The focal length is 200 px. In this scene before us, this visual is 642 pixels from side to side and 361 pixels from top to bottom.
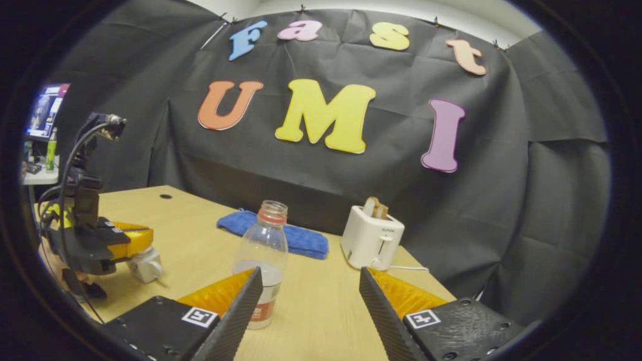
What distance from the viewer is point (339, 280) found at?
1.357 ft

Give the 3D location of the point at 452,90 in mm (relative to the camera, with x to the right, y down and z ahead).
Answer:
(538, -416, 586)

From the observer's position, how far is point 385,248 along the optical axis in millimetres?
466

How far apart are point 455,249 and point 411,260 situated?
204 millimetres

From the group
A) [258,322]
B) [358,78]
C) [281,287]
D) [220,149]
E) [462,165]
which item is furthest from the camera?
[220,149]

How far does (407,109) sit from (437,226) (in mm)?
500

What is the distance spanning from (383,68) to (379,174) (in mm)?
516

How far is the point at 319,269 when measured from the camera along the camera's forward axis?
1.489 feet

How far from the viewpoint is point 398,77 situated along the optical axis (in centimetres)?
65.9

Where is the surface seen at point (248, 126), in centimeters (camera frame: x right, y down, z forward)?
(-31.0, -26.2, 77.9)

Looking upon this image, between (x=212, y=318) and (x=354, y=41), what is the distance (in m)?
1.086

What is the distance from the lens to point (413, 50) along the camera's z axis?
649mm

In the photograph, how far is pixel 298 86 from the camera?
738 millimetres

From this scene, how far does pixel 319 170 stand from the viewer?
71.4 centimetres

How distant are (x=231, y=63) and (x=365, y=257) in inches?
47.65

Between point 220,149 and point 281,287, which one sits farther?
point 220,149

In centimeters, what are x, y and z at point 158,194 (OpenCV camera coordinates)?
(-73.8, 6.8, 66.8)

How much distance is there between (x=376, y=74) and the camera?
2.232ft

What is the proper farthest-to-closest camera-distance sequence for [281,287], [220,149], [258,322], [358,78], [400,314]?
[220,149]
[358,78]
[281,287]
[258,322]
[400,314]

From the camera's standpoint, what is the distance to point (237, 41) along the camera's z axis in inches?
33.55

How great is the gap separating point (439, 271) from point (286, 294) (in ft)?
2.011

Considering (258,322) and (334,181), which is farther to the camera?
(334,181)

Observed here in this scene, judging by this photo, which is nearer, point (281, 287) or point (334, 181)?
point (281, 287)
